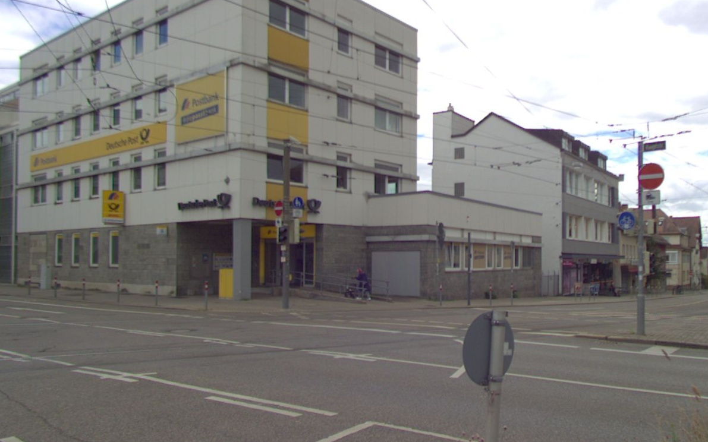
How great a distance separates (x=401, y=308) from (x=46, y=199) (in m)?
26.1

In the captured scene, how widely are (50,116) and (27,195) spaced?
226 inches

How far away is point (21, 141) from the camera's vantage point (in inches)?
1663

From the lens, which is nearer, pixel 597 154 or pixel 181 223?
pixel 181 223

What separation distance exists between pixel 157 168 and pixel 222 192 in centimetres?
572

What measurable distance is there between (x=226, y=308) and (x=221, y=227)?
28.1 feet

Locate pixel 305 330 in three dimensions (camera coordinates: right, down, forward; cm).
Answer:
(-114, 259, 1445)

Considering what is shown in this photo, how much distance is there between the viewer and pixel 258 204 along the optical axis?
2597cm

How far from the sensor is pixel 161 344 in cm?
1187

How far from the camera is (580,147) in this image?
52152mm

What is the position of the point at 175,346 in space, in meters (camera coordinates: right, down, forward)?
(-3.36, 2.33, 11.59)

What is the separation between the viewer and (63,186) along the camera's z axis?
122ft

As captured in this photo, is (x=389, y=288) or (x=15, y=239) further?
(x=15, y=239)

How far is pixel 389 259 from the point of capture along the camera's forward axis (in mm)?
30204

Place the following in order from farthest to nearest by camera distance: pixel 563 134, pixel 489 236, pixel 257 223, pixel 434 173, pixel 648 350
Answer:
pixel 434 173
pixel 563 134
pixel 489 236
pixel 257 223
pixel 648 350

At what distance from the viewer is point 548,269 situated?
151 ft

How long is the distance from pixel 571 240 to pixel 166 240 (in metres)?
31.5

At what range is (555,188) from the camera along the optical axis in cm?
4598

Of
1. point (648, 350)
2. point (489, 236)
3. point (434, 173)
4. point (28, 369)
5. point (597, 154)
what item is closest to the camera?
point (28, 369)

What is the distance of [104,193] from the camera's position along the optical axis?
31.5 metres

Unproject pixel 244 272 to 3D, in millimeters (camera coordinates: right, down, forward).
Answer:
(-4556, 2122, 25528)

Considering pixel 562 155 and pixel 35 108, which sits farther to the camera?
pixel 562 155

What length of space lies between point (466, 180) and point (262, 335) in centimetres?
3974
